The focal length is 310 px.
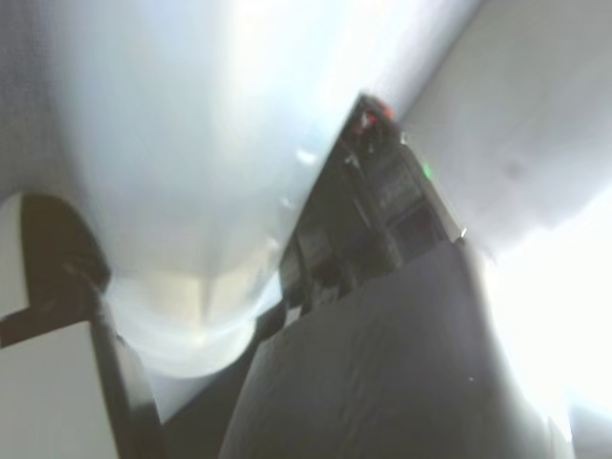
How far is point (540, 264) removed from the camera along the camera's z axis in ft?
1.503

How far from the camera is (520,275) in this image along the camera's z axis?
47.5cm

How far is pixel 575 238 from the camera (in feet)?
1.402

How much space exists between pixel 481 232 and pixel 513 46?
0.794ft

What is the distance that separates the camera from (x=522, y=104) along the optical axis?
37.4cm

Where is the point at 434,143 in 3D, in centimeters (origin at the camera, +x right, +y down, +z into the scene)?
(15.1, -12.9, 42.4)

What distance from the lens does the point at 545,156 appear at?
0.391m

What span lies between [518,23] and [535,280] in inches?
13.70

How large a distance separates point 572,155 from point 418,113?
0.196m

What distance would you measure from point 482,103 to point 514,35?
0.250ft

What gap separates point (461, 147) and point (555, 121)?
0.107 metres

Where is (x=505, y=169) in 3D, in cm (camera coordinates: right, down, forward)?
(24.2, -9.1, 41.3)

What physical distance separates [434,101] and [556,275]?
1.033ft

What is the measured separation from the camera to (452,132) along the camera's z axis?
0.412 meters

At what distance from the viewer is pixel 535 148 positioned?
0.391 meters

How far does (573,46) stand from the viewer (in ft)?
1.104

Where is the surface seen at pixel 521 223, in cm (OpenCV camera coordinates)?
(28.1, -2.1, 44.0)

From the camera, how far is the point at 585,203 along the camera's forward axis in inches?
15.80
